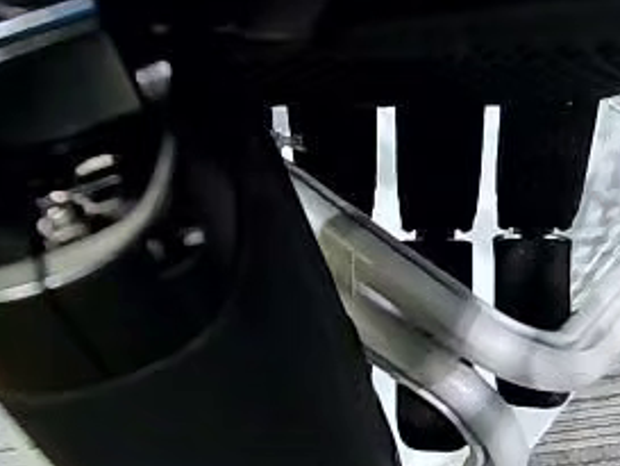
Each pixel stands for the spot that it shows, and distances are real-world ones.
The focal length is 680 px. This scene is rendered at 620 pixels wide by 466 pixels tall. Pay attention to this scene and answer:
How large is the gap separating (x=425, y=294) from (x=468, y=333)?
1.0 centimetres

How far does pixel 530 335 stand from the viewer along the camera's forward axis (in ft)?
0.374

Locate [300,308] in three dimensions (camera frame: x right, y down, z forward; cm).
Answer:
(-0.1, 0.8, 6.9)

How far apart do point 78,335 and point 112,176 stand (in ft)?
0.043

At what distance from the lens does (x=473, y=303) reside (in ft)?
0.365

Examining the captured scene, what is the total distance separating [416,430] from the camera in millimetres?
119

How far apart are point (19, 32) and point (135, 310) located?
0.024 meters

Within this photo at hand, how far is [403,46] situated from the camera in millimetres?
62

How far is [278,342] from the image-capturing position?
67 millimetres

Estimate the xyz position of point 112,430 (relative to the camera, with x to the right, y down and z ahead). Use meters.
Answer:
(-0.018, 0.018, 0.064)

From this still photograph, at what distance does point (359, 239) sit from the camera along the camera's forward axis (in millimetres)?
113

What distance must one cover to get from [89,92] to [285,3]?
0.057 feet

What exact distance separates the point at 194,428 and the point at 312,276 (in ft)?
0.062

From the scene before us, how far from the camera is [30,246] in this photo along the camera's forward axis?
58 millimetres

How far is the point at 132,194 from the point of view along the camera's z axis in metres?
0.057

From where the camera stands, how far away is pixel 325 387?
0.072 m

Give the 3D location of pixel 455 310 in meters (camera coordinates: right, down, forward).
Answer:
(0.024, 0.013, 0.110)
